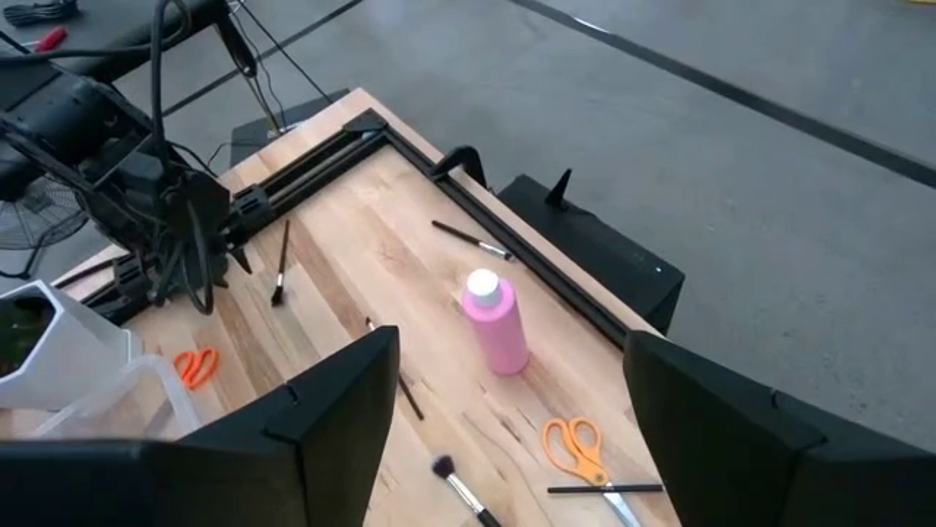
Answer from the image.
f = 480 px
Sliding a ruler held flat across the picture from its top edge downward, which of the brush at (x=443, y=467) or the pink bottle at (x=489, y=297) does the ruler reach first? the pink bottle
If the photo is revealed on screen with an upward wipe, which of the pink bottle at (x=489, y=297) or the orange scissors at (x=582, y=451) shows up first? the orange scissors
